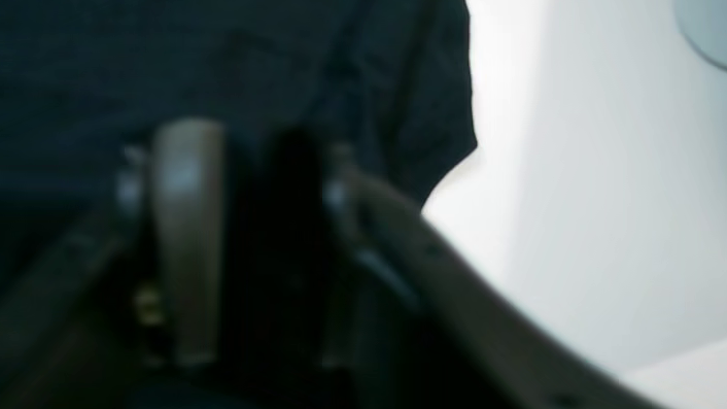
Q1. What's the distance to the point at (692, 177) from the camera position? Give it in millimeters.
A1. 298 mm

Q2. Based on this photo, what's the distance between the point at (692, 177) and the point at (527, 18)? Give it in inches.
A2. 4.3 in

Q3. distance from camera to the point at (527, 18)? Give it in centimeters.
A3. 28.0 cm

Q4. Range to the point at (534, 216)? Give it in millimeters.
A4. 264 mm

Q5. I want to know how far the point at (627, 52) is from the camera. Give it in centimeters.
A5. 29.7 cm

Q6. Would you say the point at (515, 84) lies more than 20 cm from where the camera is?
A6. Yes

